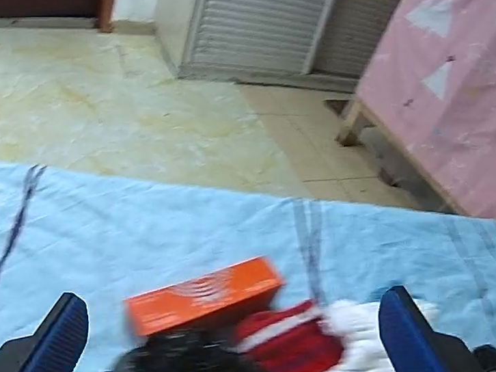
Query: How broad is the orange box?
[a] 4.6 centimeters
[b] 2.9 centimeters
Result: [b] 2.9 centimeters
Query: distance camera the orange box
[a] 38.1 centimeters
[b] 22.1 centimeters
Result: [b] 22.1 centimeters
